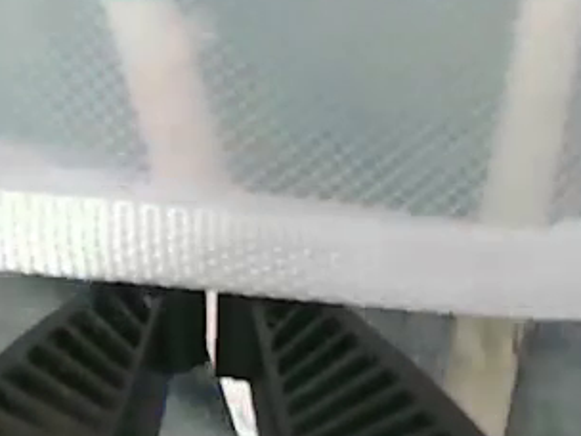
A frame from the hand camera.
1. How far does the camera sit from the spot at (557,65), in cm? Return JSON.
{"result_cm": 14.4}
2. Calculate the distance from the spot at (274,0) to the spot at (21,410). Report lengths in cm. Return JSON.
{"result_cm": 8.1}
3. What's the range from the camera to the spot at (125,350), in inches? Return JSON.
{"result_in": 4.2}
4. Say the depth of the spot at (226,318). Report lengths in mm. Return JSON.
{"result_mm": 120}
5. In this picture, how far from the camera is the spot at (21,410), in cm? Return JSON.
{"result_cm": 9.5}
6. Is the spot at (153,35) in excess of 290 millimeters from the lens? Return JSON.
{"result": false}
